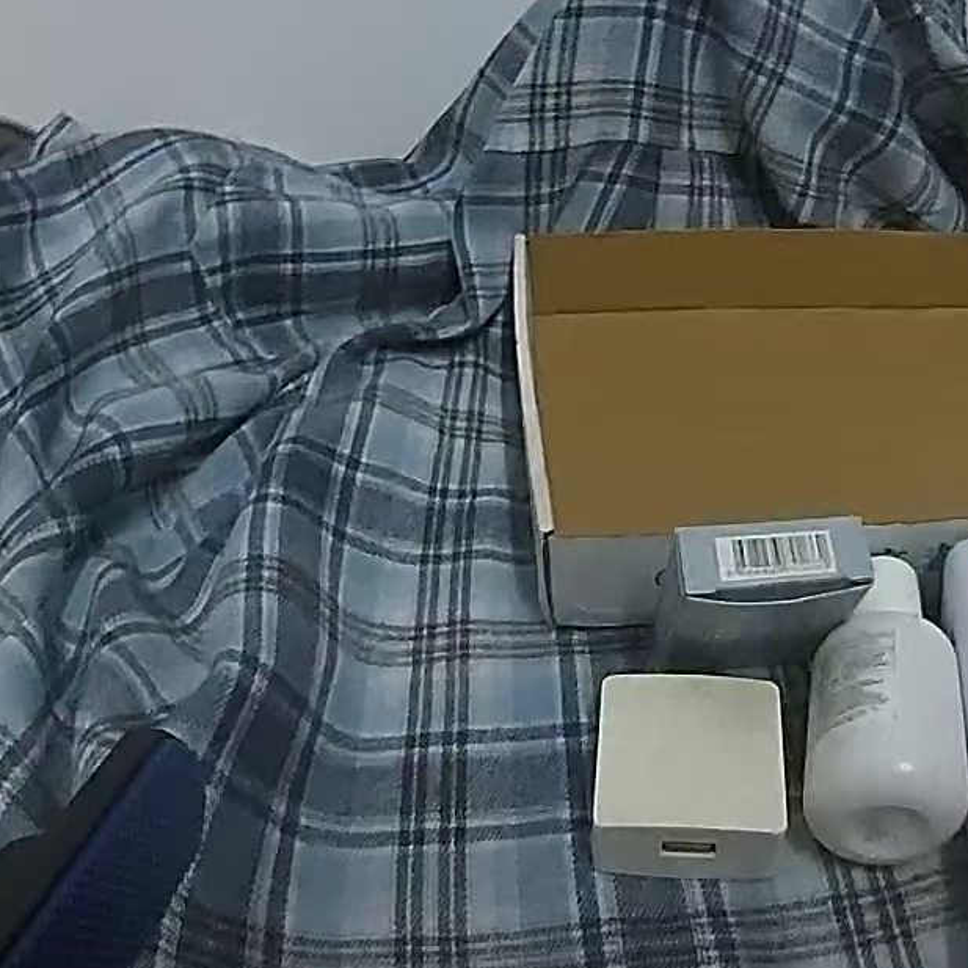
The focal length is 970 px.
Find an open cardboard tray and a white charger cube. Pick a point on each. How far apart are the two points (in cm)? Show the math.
Open cardboard tray: at (826, 405), depth ≈ 38.3 cm
White charger cube: at (692, 774), depth ≈ 21.6 cm
Offset across the image ≈ 11.8 cm
Depth offset = 38.3 - 21.6 = 16.7 cm
Distance = √(offset across the image² + depth offset²) = √(11.8² + 16.7²) = 20.4 cm
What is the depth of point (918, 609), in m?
0.256
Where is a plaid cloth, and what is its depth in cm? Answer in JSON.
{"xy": [10, 421], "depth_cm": 30.1}
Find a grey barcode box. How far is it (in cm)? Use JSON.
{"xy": [763, 593], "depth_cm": 22.1}
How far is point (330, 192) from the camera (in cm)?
41.1
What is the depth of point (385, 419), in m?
0.335
